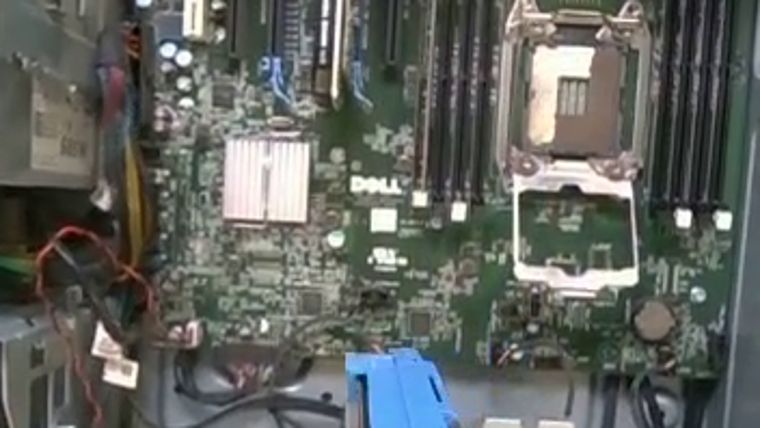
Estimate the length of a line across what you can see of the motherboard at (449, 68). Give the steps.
True size ~ 30.4 cm
Opposite edges: (156, 58), (745, 79)
Apparent size = sqrt((745 - 156)**2 + (79 - 58)**2) = 589 px
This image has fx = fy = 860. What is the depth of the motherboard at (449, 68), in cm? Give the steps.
Depth = focal length * true size / apparent size = 860 * 30.4 / 589 = 44.4 cm
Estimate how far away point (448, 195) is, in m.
0.44
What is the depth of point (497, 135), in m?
0.44
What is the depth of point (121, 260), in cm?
39.9
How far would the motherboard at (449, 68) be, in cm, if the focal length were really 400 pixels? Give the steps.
Depth = focal length * true size / apparent size = 400 * 30.4 / 589 = 20.6 cm
